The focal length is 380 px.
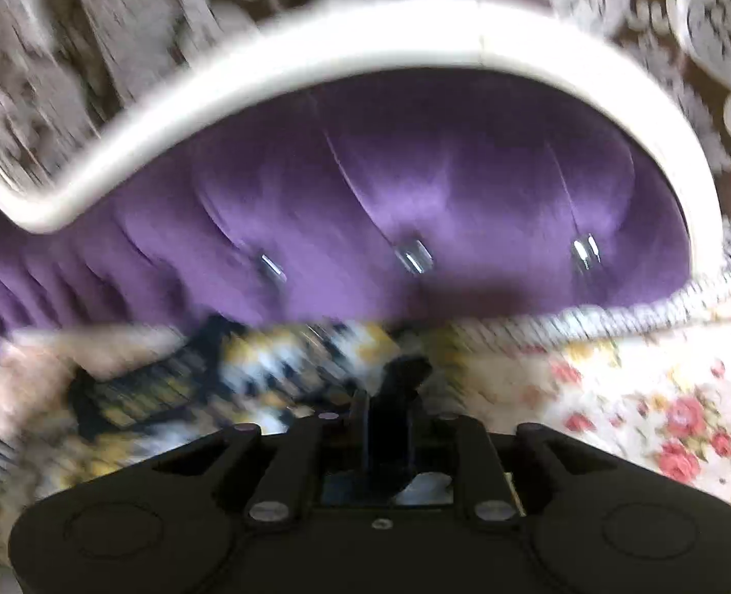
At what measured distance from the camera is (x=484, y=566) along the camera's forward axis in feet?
0.14

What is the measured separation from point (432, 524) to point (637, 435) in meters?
0.15

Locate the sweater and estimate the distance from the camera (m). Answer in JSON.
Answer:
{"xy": [257, 370], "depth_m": 0.222}

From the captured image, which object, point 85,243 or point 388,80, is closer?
point 388,80

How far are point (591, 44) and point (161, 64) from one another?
28.6 centimetres

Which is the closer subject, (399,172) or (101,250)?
(399,172)

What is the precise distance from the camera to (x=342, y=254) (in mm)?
213

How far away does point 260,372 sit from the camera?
0.22 metres

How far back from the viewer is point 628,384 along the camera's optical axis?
0.16m

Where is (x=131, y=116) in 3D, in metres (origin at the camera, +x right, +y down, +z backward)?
(-0.197, -0.152, -0.250)

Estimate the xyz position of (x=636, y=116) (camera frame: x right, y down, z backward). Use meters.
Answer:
(0.144, -0.100, -0.150)

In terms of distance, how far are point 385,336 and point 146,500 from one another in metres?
0.17

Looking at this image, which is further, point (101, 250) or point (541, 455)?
point (101, 250)

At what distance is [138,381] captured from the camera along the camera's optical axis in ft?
0.82

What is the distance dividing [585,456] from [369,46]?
0.20 metres

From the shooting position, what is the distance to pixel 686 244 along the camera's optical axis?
0.17 m

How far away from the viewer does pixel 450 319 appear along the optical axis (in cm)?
21.4

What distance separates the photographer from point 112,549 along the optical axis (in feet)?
0.13
